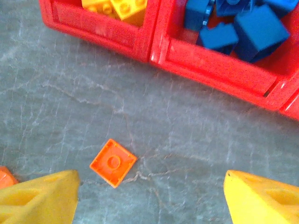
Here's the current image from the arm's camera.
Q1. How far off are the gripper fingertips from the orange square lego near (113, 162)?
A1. The fingertips are 3.4 inches from the orange square lego near (113, 162).

